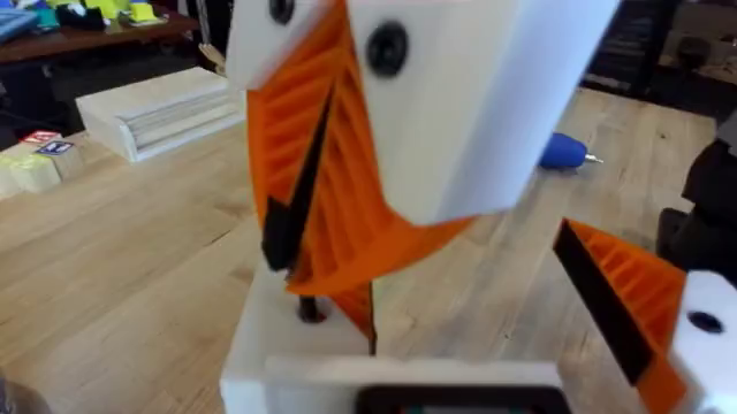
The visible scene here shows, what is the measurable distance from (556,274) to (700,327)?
0.814 ft

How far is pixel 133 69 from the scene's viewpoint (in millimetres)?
2603

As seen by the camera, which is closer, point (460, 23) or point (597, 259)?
point (460, 23)

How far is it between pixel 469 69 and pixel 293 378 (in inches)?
2.98

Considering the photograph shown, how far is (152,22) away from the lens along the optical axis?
4.585 feet

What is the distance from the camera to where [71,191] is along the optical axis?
0.47 m

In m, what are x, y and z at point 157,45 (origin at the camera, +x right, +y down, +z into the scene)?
(-1.477, -1.178, 2.976)

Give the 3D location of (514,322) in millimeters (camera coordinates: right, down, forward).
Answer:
(126, 95, 357)

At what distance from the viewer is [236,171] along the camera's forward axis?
51.6 cm

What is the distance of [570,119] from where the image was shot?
2.307ft

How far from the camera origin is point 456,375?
9.2 cm

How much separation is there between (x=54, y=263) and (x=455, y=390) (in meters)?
0.42

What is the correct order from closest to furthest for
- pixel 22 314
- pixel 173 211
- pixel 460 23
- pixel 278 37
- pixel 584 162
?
1. pixel 460 23
2. pixel 278 37
3. pixel 22 314
4. pixel 173 211
5. pixel 584 162

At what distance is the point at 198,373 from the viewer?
0.30 metres

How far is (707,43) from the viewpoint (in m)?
1.54

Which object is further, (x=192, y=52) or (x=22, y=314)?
(x=192, y=52)

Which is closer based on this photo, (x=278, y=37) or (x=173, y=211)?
(x=278, y=37)

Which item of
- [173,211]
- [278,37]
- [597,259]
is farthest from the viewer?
[173,211]

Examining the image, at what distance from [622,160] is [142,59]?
9.775 feet

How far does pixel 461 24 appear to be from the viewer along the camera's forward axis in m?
0.07

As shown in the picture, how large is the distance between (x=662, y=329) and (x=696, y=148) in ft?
2.08

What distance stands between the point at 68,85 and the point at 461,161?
292.3 centimetres

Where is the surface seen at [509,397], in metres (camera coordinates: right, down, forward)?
(0.031, 0.040, 0.091)
